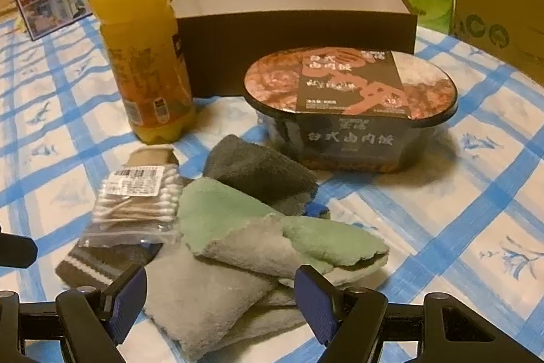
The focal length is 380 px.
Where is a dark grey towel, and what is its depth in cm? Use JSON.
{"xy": [256, 172], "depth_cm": 30.8}
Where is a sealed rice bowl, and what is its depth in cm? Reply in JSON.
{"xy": [351, 107], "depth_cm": 30.2}
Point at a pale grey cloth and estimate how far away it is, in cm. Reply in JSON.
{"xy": [206, 297], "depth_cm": 24.0}
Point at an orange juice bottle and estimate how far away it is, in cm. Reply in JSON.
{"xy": [141, 47], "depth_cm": 36.9}
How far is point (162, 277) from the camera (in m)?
0.257
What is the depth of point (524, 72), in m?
0.433
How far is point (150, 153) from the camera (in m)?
0.360
